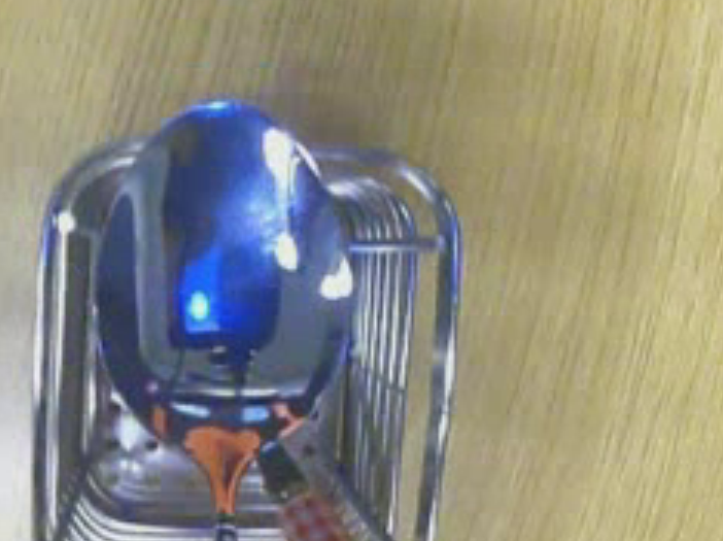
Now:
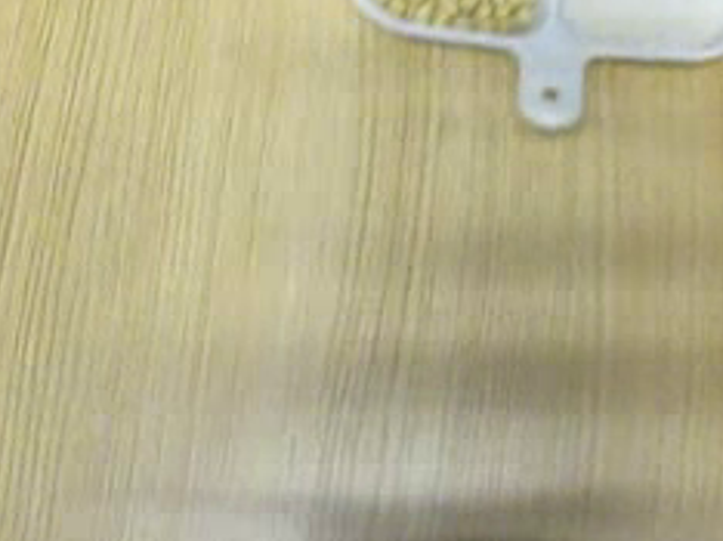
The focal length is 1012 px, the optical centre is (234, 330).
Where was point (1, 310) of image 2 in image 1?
out of view
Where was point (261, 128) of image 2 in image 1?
out of view
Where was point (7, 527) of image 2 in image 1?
out of view
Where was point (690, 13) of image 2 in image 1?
out of view
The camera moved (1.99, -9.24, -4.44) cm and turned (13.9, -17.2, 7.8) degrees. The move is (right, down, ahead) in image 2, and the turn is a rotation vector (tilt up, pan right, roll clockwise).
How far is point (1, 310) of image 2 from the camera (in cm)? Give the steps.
In image 1: out of view, so can't triangulate
Estimated depth: about 36.9 cm
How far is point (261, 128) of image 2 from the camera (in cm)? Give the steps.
In image 1: out of view, so can't triangulate
Estimated depth: about 35.5 cm
